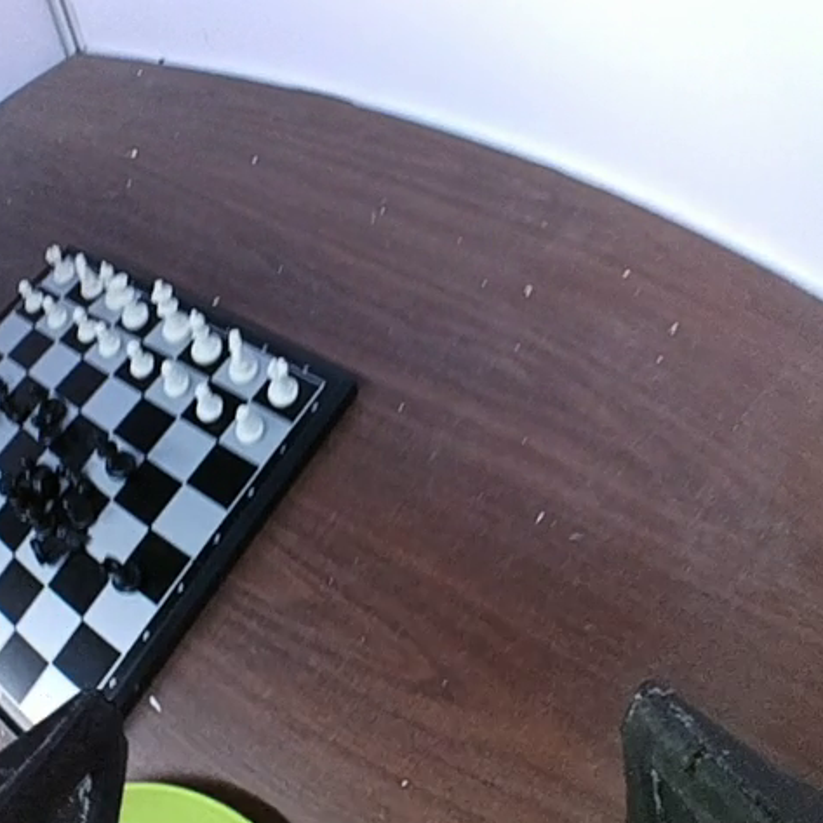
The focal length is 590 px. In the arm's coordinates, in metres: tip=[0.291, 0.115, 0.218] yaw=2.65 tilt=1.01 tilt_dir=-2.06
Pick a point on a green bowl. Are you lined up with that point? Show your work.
Green bowl: pixel (153, 808)
Where the gripper would land, going straight down: (375, 754)
Offset right in the image ≈ -0.109 m
Offset up in the image ≈ -0.033 m
Image right, in the arm's axes = (cos(yaw), sin(yaw)) = (cos(2.65), sin(2.65)) = (-0.882, 0.472)
Image up, in the arm's axes = (-sin(yaw), cos(yaw)) = (-0.472, -0.882)
Move = offset right × image right + offset up × image up = -0.109 × (-0.882, 0.472) + (-0.033) × (-0.472, -0.882) = (0.112, -0.022) m
New position = tip + move = (0.291, 0.115) + (0.112, -0.022) = (0.403, 0.093) m
Length of the move = √(0.112² + (-0.022)²) = 0.114 m
Lined up (within 0.02 m)? 0.114 ≥ 0.02, so no
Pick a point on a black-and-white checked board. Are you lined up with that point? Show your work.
Black-and-white checked board: pixel (37, 634)
Where the gripper would land, going straight down: (375, 754)
Offset right in the image ≈ -0.183 m
Offset up in the image ≈ 0.051 m
Image right, in the arm's axes = (cos(yaw), sin(yaw)) = (cos(2.65), sin(2.65)) = (-0.882, 0.472)
Image up, in the arm's axes = (-sin(yaw), cos(yaw)) = (-0.472, -0.882)
Move = offset right × image right + offset up × image up = -0.183 × (-0.882, 0.472) + 0.051 × (-0.472, -0.882) = (0.137, -0.131) m
New position = tip + move = (0.291, 0.115) + (0.137, -0.131) = (0.428, -0.016) m
Length of the move = √(0.137² + (-0.131)²) = 0.190 m
Lined up (within 0.02 m)? 0.190 ≥ 0.02, so no
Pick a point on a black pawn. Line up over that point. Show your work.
Black pawn: pixel (122, 575)
Where the gripper would land, going straight down: (375, 754)
Offset right in the image ≈ -0.133 m
Offset up in the image ≈ 0.087 m
Image right, in the arm's axes = (cos(yaw), sin(yaw)) = (cos(2.65), sin(2.65)) = (-0.882, 0.472)
Image up, in the arm's axes = (-sin(yaw), cos(yaw)) = (-0.472, -0.882)
Move = offset right × image right + offset up × image up = -0.133 × (-0.882, 0.472) + 0.087 × (-0.472, -0.882) = (0.076, -0.140) m
New position = tip + move = (0.291, 0.115) + (0.076, -0.140) = (0.367, -0.025) m
Length of the move = √(0.076² + (-0.140)²) = 0.159 m
Lined up to begin with (within 0.02 m)? 0.159 ≥ 0.02, so no
